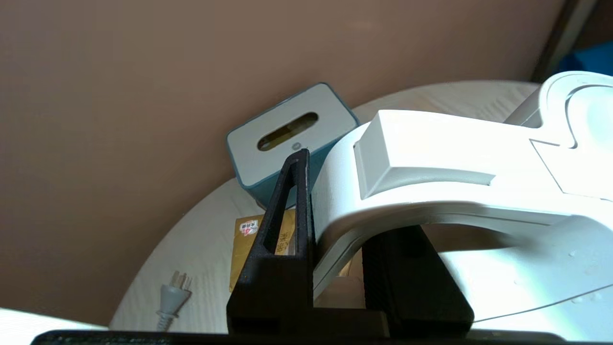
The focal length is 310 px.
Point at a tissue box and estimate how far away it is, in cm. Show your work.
Position in the image: (312, 119)
Edges: (237, 177), (351, 112)
Span in pixels = √((351 - 237)² + (177 - 112)²) = 131 px
Physical span ≈ 17.0 cm
Depth = focal length × physical span / span in pixels = 310 × 17.0 / 131 = 40.2 cm
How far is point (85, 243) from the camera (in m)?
0.49
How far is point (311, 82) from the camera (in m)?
0.46
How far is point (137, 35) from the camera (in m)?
0.32
